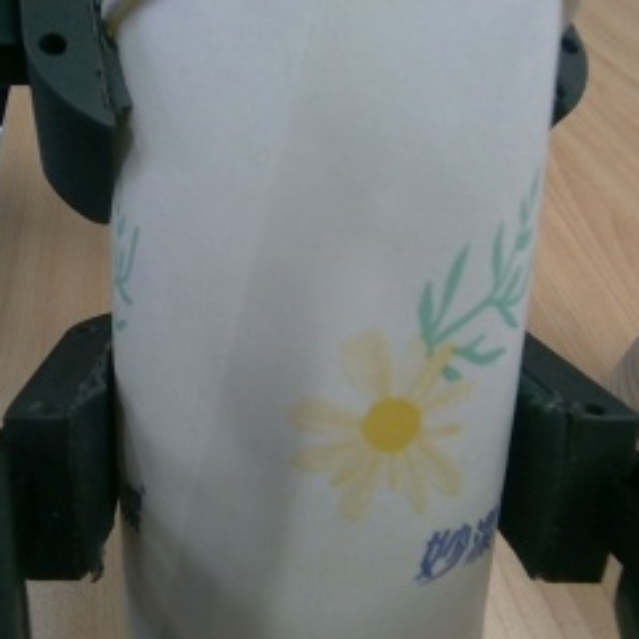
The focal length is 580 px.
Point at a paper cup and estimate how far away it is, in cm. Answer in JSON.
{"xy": [328, 198], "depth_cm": 5.9}
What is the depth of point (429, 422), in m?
0.065
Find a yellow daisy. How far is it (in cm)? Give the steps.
Position in the image: (382, 445)
Endpoints: (291, 418), (455, 432)
Span in pixels = sqrt((455 - 291)**2 + (432 - 418)**2) = 165 px
Actual span ~ 1.9 cm
Depth = focal length * actual span / span in pixels = 580 * 1.9 / 165 = 6.7 cm
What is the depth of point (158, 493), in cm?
7.3
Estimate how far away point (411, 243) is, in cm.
6.0
